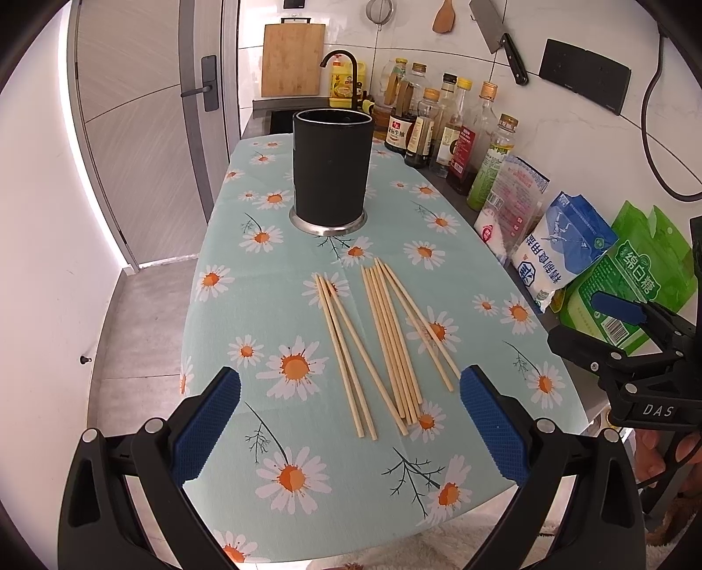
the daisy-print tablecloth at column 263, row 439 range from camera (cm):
20
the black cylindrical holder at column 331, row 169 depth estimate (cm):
31
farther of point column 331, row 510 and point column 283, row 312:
point column 283, row 312
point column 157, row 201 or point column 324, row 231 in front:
point column 324, row 231
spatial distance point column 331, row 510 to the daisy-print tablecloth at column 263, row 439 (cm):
8
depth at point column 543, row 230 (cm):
32
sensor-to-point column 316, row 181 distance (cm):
32
